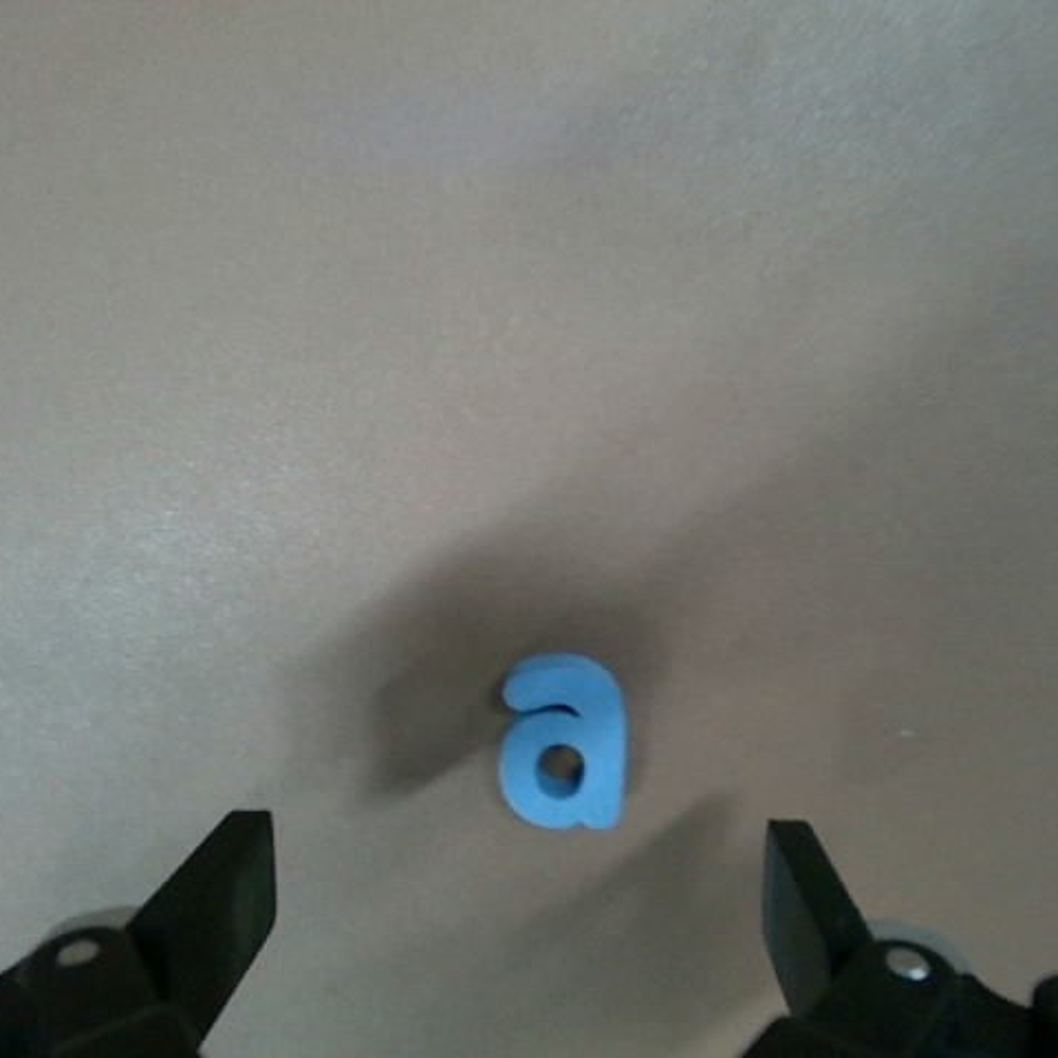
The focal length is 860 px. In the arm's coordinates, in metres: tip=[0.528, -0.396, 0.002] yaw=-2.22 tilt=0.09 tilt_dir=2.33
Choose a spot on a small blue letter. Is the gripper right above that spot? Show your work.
Small blue letter: at (565, 743)
Spot straight below the gripper: (523, 835)
Gap right in the picture ≈ 0.009 m
Gap up in the picture ≈ 0.021 m
Picture right, in the arm's axes = (cos(yaw), sin(yaw)) = (cos(-2.22), sin(-2.22)) = (-0.605, -0.797)
Picture up, in the arm's axes = (-sin(yaw), cos(yaw)) = (0.797, -0.605)
Move = gap right × picture right + gap up × picture up = 0.009 × (-0.605, -0.797) + 0.021 × (0.797, -0.605) = (0.011, -0.020) m
Goal = tip + move = (0.528, -0.396) + (0.011, -0.020) = (0.539, -0.416) m
Distance to move = √(0.011² + (-0.020)²) = 0.023 m
Lined up (within 0.02 m)? 0.023 ≥ 0.02, so no
